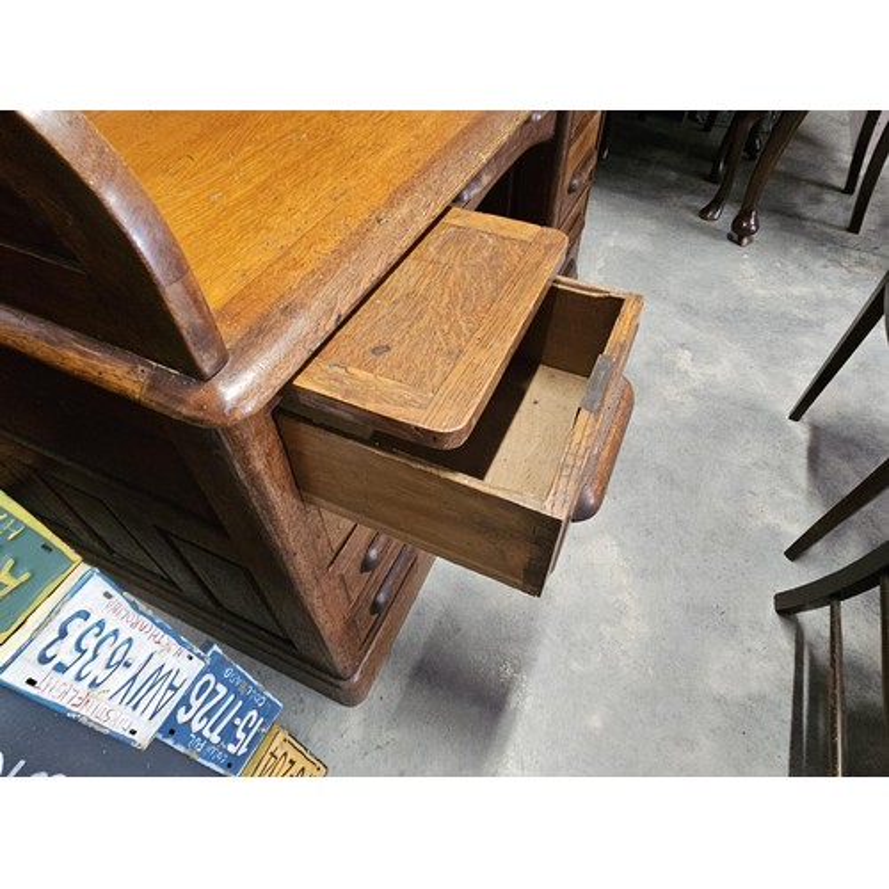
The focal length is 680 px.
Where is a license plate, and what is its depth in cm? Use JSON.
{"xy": [221, 715], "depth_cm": 92.4}
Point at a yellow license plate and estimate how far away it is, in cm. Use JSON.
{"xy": [283, 758], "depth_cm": 111.6}
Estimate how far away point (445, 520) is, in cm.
76.0
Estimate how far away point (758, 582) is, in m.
1.54
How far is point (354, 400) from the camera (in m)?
0.68
